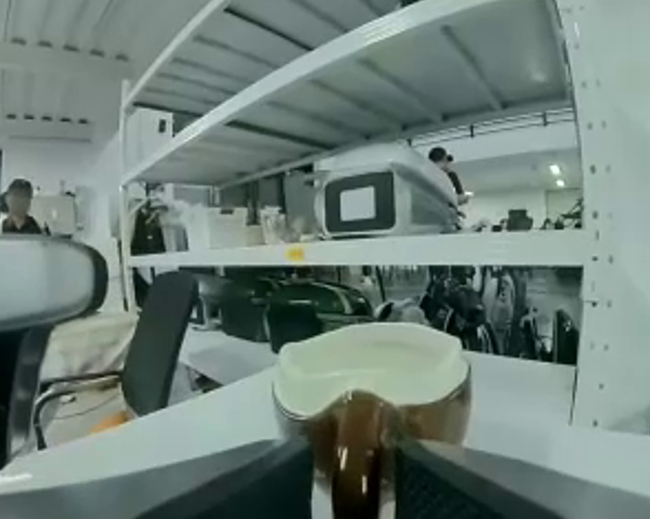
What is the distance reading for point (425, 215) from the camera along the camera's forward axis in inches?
30.26

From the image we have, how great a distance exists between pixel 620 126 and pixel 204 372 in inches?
50.39

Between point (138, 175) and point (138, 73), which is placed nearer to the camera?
point (138, 175)

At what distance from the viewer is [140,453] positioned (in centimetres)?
18.6

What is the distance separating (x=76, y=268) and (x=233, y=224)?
172.9 centimetres

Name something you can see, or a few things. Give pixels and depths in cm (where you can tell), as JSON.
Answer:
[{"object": "handle", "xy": [352, 493], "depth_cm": 9.2}, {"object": "cup", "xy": [370, 378]}]

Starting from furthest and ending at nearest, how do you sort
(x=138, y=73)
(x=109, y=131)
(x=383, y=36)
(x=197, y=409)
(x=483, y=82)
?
(x=109, y=131) → (x=138, y=73) → (x=483, y=82) → (x=383, y=36) → (x=197, y=409)

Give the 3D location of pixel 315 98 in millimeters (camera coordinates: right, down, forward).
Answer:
(-33, -449, 886)

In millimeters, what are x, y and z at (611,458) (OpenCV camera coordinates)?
(157, 110, 127)

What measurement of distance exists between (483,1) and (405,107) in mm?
553

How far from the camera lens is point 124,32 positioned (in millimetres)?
2330

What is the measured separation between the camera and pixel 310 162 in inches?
59.92

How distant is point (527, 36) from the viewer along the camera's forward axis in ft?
1.762

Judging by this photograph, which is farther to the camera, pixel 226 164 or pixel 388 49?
pixel 226 164

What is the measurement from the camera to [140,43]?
253.9cm

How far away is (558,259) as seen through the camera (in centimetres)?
38.8

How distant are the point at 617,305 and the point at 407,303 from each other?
1167mm

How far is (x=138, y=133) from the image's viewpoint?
467.6 cm
